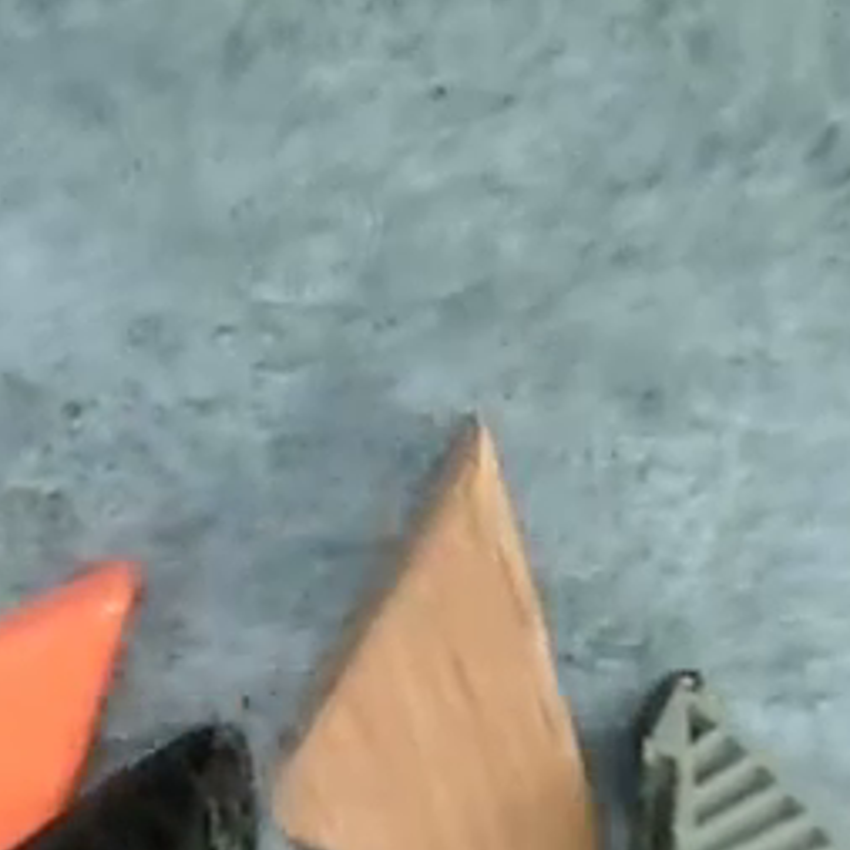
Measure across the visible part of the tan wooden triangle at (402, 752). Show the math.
True size ≈ 2.4 cm
Edge pixels: (273, 792), (566, 702)
Size in the image = √((566 - 273)² + (792 - 702)²) = 307 px
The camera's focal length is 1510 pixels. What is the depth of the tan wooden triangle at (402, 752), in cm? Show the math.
Distance from the camera = focal length × true size / size in the image = 1510 × 2.4 / 307 = 11.8 cm
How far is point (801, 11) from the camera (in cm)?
10.5
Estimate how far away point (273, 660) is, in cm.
12.0
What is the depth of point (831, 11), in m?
0.10
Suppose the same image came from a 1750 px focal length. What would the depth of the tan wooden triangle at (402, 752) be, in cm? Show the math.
Distance from the camera = focal length × true size / size in the image = 1750 × 2.4 / 307 = 13.7 cm
